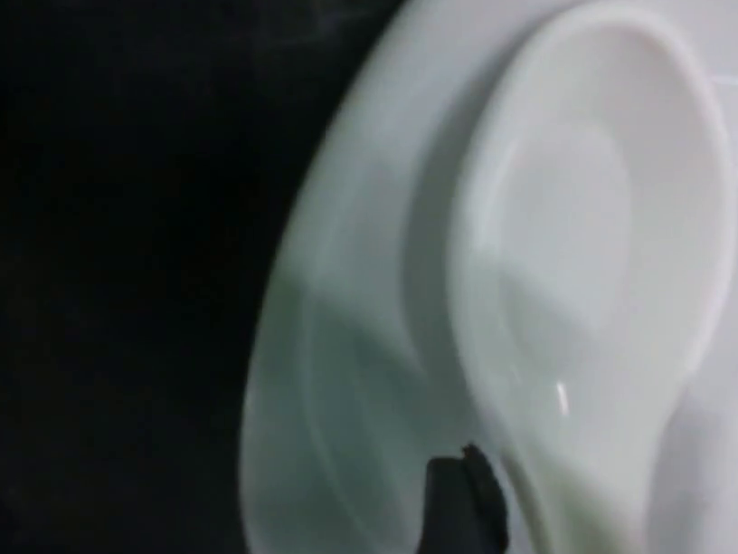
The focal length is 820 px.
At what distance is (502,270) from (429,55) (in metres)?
0.038

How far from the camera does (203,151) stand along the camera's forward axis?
133 mm

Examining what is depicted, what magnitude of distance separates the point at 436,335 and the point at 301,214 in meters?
0.032

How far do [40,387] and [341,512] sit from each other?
0.058 m

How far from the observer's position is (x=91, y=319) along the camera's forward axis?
137mm

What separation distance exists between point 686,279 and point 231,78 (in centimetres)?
8.8

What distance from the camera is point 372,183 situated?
0.444ft

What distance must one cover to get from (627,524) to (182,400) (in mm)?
87

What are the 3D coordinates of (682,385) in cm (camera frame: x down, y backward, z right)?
(2.1, -15.7, 5.9)

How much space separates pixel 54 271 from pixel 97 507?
0.044m

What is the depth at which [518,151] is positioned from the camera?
0.452 ft

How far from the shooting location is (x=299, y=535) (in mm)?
149

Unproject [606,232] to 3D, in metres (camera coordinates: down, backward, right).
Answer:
(-0.008, -0.148, 0.042)

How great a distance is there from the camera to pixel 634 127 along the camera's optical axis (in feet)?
0.464

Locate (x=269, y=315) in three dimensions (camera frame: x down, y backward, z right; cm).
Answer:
(0.7, -13.8, -1.7)

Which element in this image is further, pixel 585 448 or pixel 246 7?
pixel 585 448

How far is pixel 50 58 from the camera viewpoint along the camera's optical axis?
0.127 metres

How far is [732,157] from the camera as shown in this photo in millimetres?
144

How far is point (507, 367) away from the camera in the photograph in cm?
14.6
